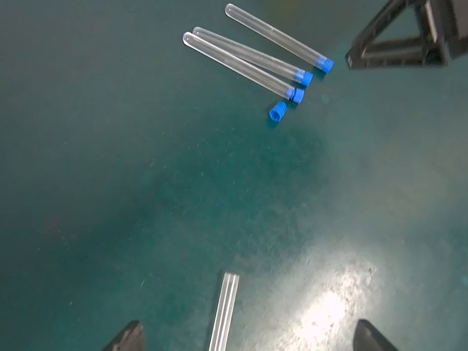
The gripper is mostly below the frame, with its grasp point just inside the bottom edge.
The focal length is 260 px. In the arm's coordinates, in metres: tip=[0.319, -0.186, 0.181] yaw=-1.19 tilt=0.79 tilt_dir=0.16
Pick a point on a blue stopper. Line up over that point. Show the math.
Blue stopper: at (279, 111)
Where the gripper would land: (210, 297)
Error right in the image ≈ 0.075 m
Error up in the image ≈ 0.201 m
Image right, in the arm's axes = (cos(yaw), sin(yaw)) = (cos(-1.19), sin(-1.19)) = (0.372, -0.928)
Image up, in the arm's axes = (-sin(yaw), cos(yaw)) = (0.928, 0.372)
Move = error right * image right + error up * image up = 0.075 * (0.372, -0.928) + 0.201 * (0.928, 0.372) = (0.214, 0.005) m
New position = tip + move = (0.319, -0.186) + (0.214, 0.005) = (0.533, -0.181) m
Length of the move = sqrt(0.214^2 + 0.005^2) = 0.214 m
Already lined up (within 0.02 m)? 0.214 >= 0.02, so no
